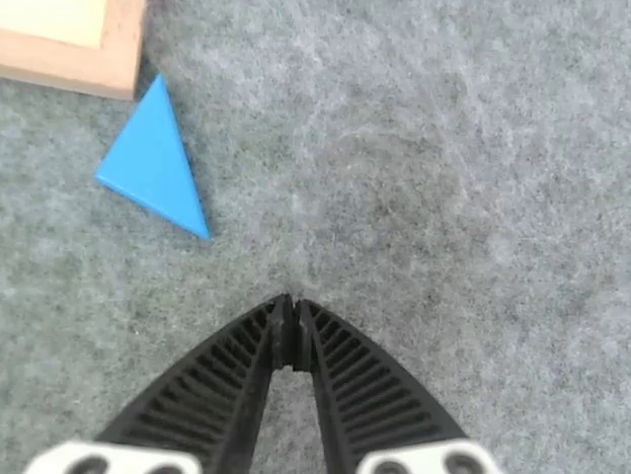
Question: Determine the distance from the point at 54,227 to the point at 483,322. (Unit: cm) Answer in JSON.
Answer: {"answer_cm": 14.8}

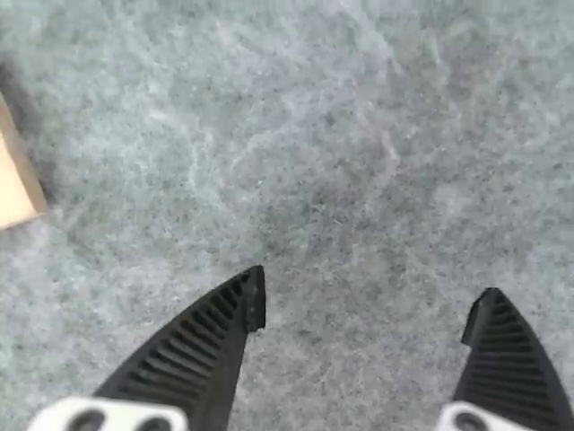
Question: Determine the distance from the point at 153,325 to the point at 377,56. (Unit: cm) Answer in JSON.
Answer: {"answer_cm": 11.9}

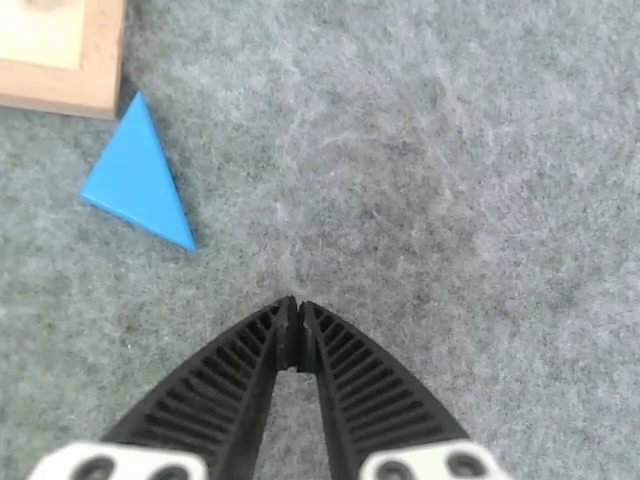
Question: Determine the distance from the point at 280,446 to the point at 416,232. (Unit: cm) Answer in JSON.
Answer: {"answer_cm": 8.8}

